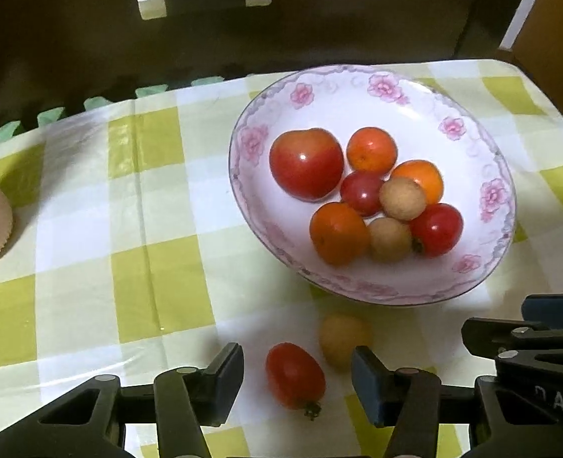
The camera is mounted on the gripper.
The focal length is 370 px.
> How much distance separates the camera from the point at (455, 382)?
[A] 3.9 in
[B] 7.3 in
B
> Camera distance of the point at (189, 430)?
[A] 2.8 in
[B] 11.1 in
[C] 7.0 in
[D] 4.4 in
A
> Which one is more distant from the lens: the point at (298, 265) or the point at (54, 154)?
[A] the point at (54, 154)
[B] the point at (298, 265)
A
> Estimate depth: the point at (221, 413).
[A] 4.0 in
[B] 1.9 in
A
